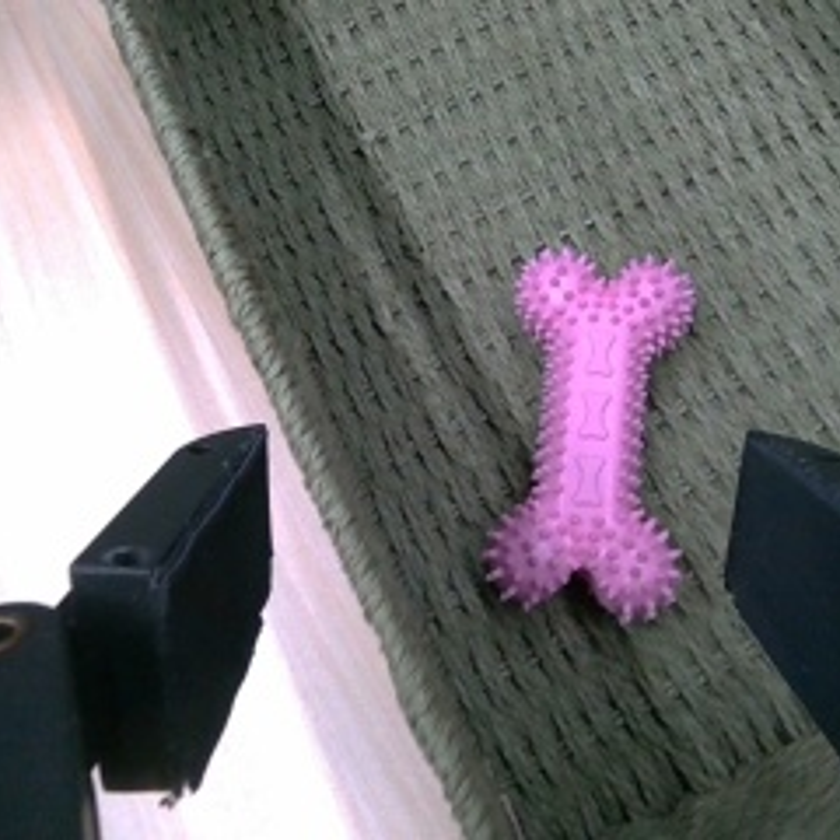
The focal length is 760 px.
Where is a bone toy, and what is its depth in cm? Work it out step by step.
Position in the image: (603, 323)
Endpoints: (582, 567), (614, 282)
Size in pixels = √((614 − 582)² + (567 − 282)²) = 287 px
Real size ≈ 9.1 cm
Depth = focal length × real size / size in pixels = 760 × 9.1 / 287 = 24.1 cm
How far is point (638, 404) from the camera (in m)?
0.236
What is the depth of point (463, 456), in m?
0.261
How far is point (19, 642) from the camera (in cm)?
6.5
